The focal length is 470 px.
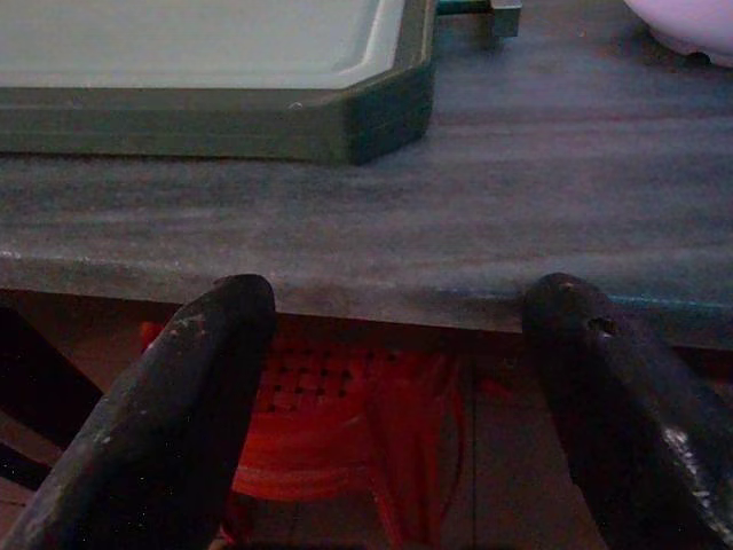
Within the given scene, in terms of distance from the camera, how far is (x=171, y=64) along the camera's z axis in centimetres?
13.6

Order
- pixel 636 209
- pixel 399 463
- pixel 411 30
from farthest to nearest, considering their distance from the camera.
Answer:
pixel 399 463 → pixel 411 30 → pixel 636 209

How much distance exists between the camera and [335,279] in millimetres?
108

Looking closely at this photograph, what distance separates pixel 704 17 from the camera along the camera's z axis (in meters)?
0.144

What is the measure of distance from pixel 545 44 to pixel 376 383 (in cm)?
25.4

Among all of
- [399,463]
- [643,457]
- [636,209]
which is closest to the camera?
[643,457]

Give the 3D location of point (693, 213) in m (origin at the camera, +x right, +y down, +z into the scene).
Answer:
(0.080, -0.016, 0.114)

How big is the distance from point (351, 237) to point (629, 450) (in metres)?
0.075

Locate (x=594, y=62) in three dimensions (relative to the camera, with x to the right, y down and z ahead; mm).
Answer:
(80, -76, 164)

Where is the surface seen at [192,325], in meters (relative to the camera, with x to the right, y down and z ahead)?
(-0.028, 0.008, 0.072)

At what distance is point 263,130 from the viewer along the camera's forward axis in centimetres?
12.8

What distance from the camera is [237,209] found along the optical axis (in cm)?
12.4

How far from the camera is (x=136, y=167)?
0.137 metres

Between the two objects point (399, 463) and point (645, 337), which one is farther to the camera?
point (399, 463)

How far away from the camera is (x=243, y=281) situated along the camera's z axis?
0.095m

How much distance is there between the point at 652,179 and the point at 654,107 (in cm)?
3.7

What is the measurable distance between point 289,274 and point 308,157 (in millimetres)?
41

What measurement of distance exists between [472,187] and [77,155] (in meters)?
0.121

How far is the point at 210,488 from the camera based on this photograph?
0.223 feet

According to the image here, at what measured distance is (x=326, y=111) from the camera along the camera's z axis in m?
0.122

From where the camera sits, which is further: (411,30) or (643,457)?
(411,30)

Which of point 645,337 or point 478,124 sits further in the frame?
point 478,124

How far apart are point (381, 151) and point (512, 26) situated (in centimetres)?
8.8
